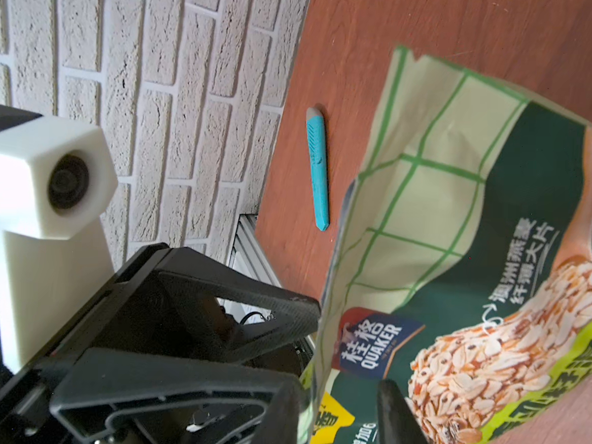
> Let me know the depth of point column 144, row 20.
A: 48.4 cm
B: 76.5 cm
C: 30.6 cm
A
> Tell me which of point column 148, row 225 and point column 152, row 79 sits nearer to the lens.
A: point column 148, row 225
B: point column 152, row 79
B
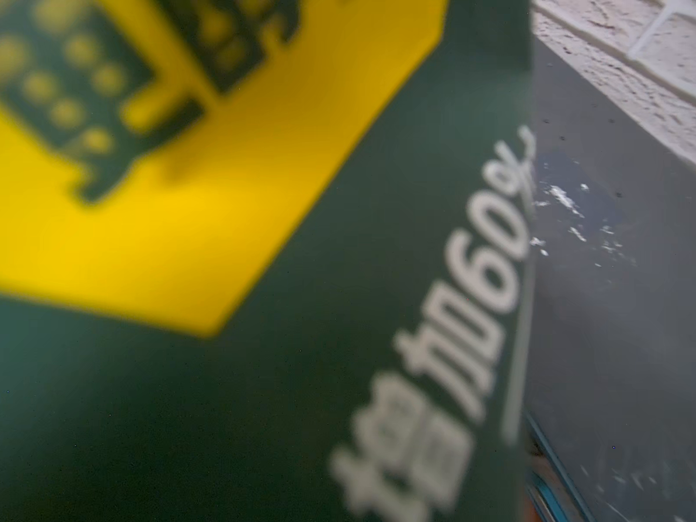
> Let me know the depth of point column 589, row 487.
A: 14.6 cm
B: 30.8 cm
A
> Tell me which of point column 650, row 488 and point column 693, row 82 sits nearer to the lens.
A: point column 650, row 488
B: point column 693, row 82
A
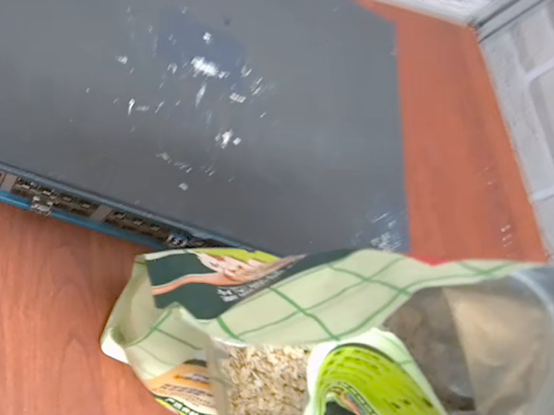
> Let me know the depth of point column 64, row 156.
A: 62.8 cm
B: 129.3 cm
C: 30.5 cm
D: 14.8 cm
C
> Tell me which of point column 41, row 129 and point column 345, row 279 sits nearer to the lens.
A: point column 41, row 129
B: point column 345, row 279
B
